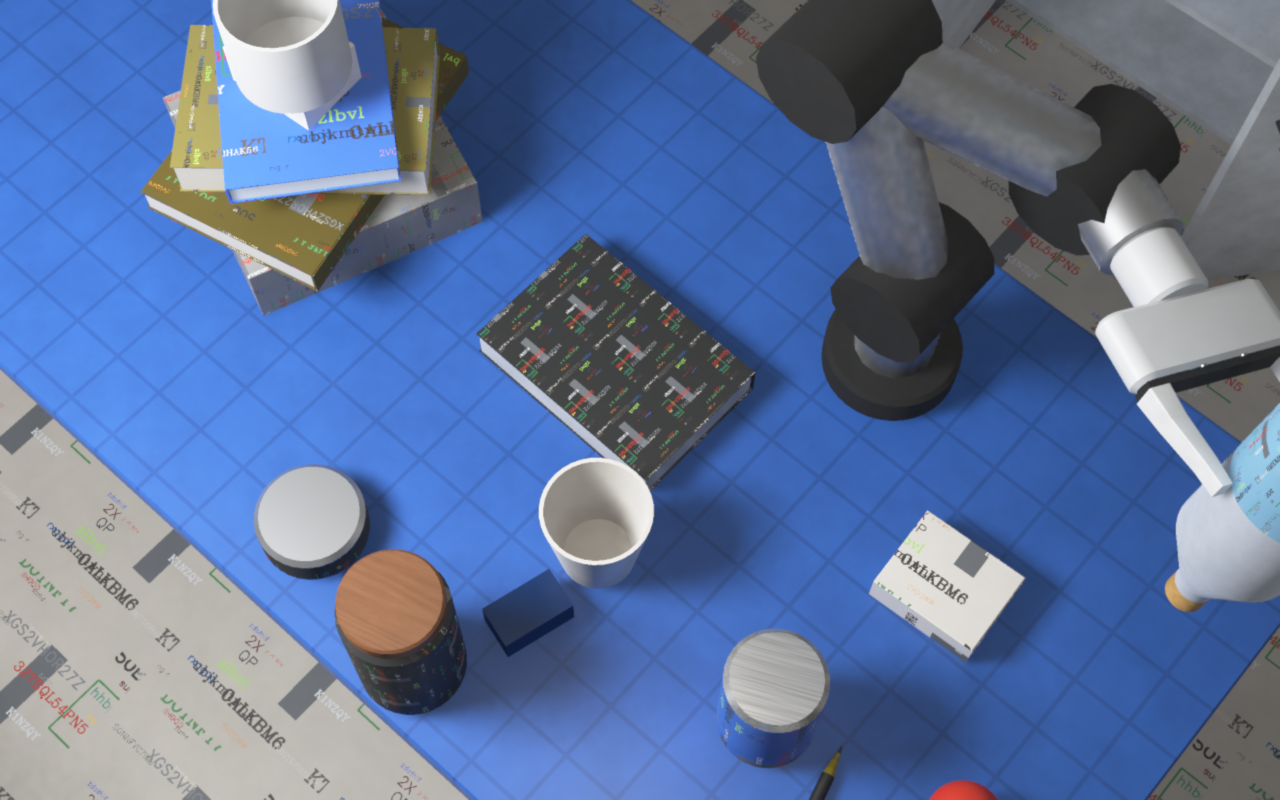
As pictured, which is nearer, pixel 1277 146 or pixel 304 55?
pixel 304 55

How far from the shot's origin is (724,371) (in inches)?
56.12

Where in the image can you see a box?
(946, 586)

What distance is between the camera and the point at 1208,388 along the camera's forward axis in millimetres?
2183

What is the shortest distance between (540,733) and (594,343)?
12.28 inches

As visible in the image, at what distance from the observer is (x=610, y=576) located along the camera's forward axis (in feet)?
4.41

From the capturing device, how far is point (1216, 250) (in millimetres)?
2174

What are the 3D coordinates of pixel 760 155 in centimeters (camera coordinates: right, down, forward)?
(10.4, -21.0, 154.8)

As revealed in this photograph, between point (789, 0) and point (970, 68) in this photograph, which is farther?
point (789, 0)

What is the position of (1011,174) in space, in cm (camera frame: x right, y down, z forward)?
(25.7, -15.6, 124.6)

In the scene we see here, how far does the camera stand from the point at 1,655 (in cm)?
203.0

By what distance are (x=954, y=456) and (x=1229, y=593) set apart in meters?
0.28

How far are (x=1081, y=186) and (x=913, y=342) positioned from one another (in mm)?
165

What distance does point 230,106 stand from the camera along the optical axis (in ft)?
4.57

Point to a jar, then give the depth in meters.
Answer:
(401, 631), 1.210 meters

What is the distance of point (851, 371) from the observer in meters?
1.42

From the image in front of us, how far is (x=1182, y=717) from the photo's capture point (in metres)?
1.34

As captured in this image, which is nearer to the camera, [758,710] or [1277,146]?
[758,710]

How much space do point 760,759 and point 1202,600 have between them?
0.33 meters
